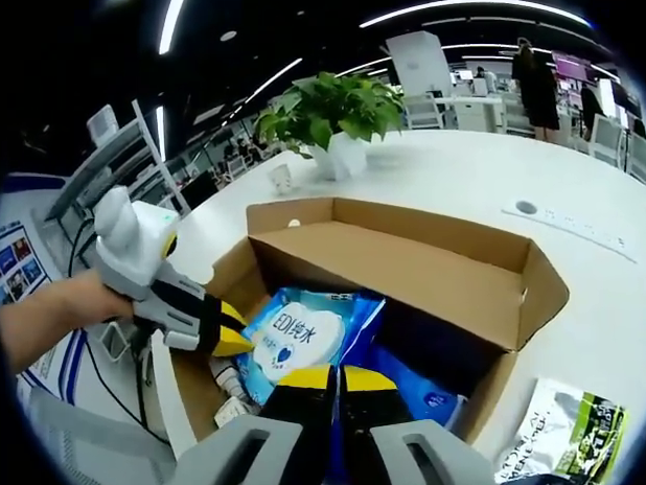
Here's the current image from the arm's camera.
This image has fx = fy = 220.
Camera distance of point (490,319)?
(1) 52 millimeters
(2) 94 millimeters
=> 2
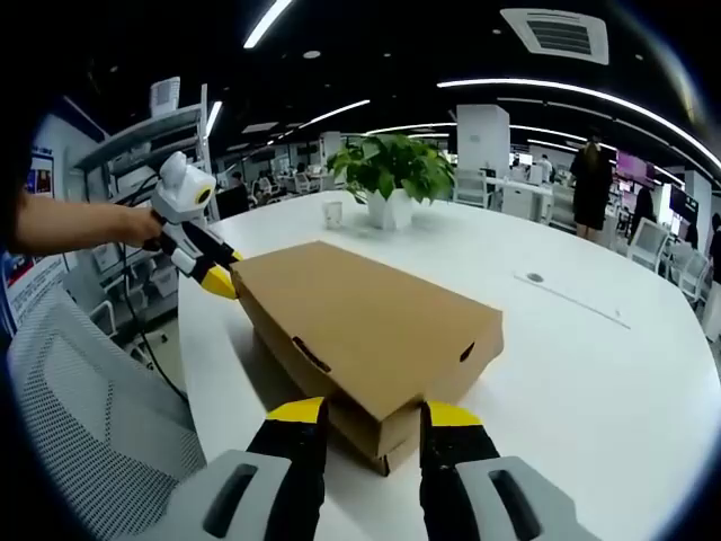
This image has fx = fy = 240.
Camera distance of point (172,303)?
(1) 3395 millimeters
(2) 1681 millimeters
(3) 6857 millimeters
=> 2
